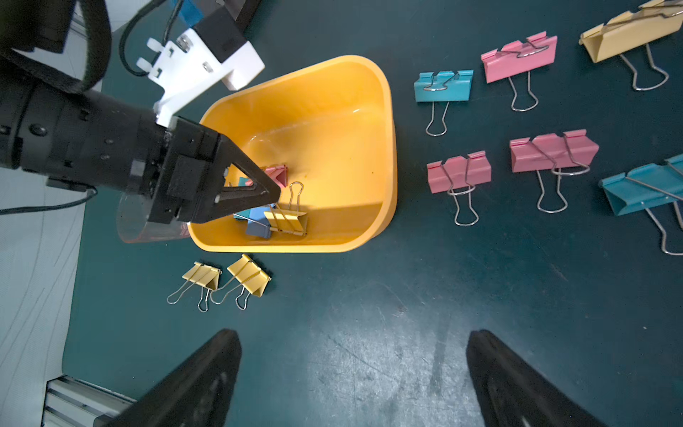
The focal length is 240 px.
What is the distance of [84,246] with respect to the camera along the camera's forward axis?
1.622ft

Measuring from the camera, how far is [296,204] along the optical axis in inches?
11.59

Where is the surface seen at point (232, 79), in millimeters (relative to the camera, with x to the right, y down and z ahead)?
(-90, -94, 186)

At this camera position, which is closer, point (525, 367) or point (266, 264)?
point (525, 367)

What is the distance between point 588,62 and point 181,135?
32.7 centimetres

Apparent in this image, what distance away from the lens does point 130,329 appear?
1.282ft

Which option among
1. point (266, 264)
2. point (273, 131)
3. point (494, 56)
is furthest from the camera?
point (273, 131)

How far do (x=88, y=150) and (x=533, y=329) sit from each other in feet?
1.104

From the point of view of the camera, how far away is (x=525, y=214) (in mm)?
203

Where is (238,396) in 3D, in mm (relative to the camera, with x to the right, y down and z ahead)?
(-132, 212, 288)

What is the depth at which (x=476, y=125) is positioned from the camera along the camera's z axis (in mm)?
229

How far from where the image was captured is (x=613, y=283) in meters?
0.175

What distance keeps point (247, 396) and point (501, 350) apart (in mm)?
316

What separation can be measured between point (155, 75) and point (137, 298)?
382mm

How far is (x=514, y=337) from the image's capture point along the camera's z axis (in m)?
0.193

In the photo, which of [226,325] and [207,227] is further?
[226,325]

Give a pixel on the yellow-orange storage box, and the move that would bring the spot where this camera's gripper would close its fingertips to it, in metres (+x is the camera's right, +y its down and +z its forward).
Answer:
(388, 148), offset (0.032, -0.095, 0.094)

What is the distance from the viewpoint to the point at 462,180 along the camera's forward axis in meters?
0.213
